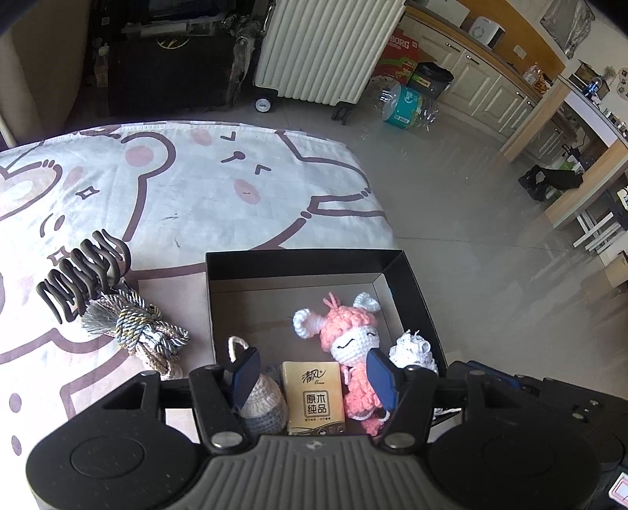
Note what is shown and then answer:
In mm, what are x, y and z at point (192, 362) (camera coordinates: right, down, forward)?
(-108, 67, 241)

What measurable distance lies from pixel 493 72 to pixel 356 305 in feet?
5.899

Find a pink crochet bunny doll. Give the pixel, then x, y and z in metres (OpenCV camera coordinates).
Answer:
[349, 334], at (0.032, 0.041, 0.252)

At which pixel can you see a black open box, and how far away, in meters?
(302, 259), 0.267 meters

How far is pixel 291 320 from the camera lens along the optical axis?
0.956 ft

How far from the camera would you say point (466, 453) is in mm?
51

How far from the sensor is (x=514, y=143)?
1.347 meters

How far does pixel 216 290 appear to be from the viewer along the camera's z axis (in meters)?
0.273

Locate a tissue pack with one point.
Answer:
(314,396)

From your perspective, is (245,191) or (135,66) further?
(135,66)

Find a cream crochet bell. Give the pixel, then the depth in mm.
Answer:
(263,400), 196 mm

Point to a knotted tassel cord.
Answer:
[137,330]

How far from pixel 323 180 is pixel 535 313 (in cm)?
83.9

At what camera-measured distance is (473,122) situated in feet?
4.746

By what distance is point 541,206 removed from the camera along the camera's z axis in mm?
1302

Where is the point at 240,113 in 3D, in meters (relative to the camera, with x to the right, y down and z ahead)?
(-0.215, -0.512, 0.734)

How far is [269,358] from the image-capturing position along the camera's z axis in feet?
0.871

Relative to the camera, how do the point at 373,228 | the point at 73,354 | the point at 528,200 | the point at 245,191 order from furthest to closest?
1. the point at 528,200
2. the point at 373,228
3. the point at 245,191
4. the point at 73,354

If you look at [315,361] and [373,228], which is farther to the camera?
[373,228]

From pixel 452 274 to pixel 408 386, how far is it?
678 mm

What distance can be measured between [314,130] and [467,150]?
34.50 inches

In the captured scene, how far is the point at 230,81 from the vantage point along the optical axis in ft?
2.075

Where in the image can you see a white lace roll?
(412, 351)
